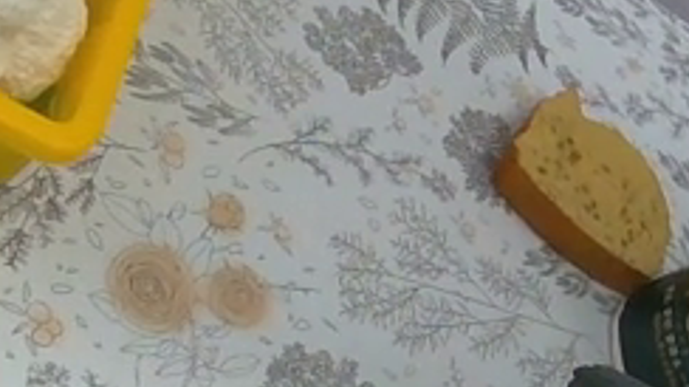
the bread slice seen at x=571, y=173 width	0.109 metres
